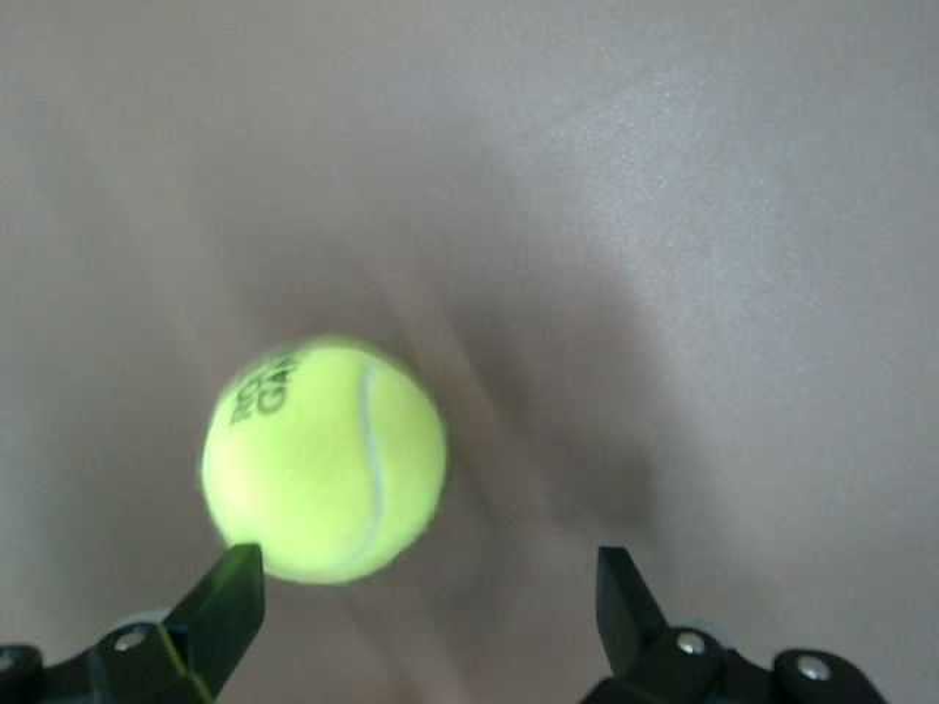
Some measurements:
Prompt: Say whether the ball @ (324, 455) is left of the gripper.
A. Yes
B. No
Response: A

